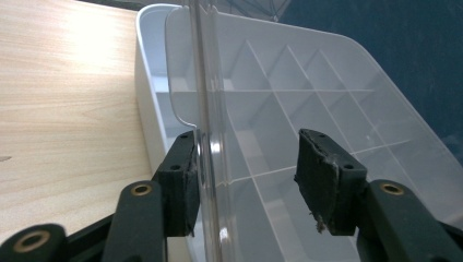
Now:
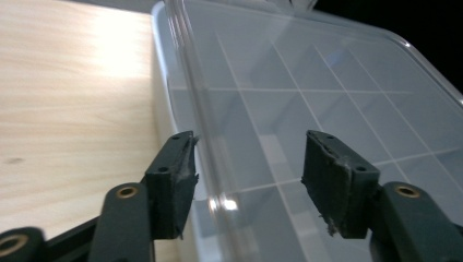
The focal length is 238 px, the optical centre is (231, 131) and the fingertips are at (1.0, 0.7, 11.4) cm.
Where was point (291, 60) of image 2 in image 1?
[266, 63]
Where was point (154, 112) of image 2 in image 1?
[138, 110]
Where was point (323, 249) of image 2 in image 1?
[293, 231]
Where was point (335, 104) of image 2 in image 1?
[305, 103]
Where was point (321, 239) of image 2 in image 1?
[292, 225]
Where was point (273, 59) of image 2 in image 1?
[250, 62]
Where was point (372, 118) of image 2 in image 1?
[338, 114]
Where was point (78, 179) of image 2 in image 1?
[67, 175]
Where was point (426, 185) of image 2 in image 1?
[380, 172]
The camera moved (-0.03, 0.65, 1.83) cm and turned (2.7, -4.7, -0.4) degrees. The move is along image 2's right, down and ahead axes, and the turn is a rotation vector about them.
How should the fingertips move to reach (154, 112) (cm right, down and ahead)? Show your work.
Same point in image 1: (138, 110)
Lens distortion: small
Corrected for the turn = (138, 110) rotated by (-2.7, 4.7, 0.4) degrees = (160, 121)
Disparity in y = 121 - 112 = 9 px, too small to triangulate
Depth by eye ≈ 22.0 cm
Right of the camera = (x - centre x) * depth / focal length = (154 - 231) * 22.0 / 238 = -7.1 cm
Down from the camera = (y - centre y) * depth / focal length = (112 - 131) * 22.0 / 238 = -1.8 cm
Offset = (right, down, depth) - fingertips = (-7.1, -1.8, 22.0) - (1.0, 0.7, 11.4) = (-8.1, -2.5, 10.6) cm
Would closing now pinch that exact spot? no
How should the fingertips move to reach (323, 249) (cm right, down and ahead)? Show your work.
Same point in image 1: (293, 231)
Lens distortion: small
Corrected for the turn = (293, 231) rotated by (-2.7, 4.7, 0.4) degrees = (315, 248)
Disparity in x = 315 - 323 = -8 px, too small to triangulate
Depth by eye ≈ 19.3 cm
Right of the camera = (x - centre x) * depth / focal length = (323 - 231) * 19.3 / 238 = 7.5 cm
Down from the camera = (y - centre y) * depth / focal length = (249 - 131) * 19.3 / 238 = 9.6 cm
Offset = (right, down, depth) - fingertips = (7.5, 9.6, 19.3) - (1.0, 0.7, 11.4) = (6.5, 8.9, 7.9) cm
Would closing now pinch that exact spot? no
